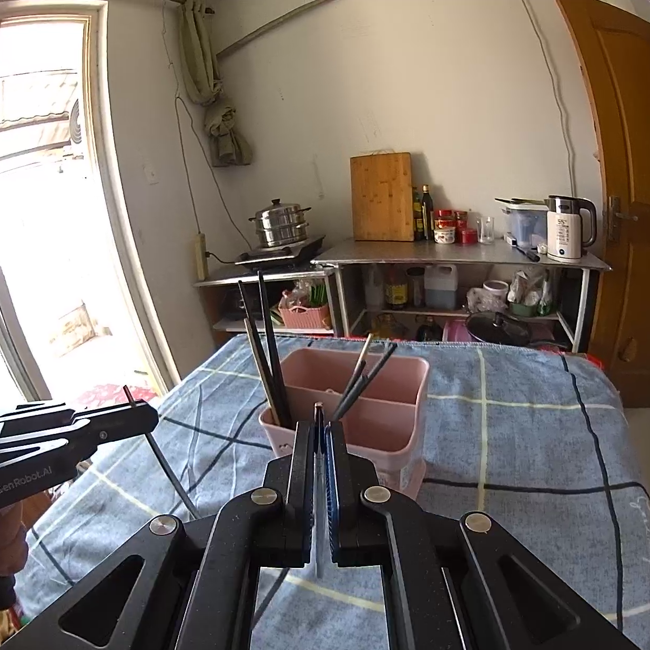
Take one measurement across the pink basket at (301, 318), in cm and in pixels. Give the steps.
Real size ≈ 21.6 cm
Opposite edges: (283, 320), (330, 316)
Size in the image = √((330 - 283)² + (320 - 316)²) = 47 px
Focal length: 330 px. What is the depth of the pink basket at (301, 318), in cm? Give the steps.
Depth = focal length × real size / size in the image = 330 × 21.6 / 47 = 151.7 cm
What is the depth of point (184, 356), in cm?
152.7
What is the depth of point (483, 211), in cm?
127.3
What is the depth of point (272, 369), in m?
0.316
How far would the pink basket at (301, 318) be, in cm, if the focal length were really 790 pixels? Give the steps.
Depth = focal length × real size / size in the image = 790 × 21.6 / 47 = 363.1 cm
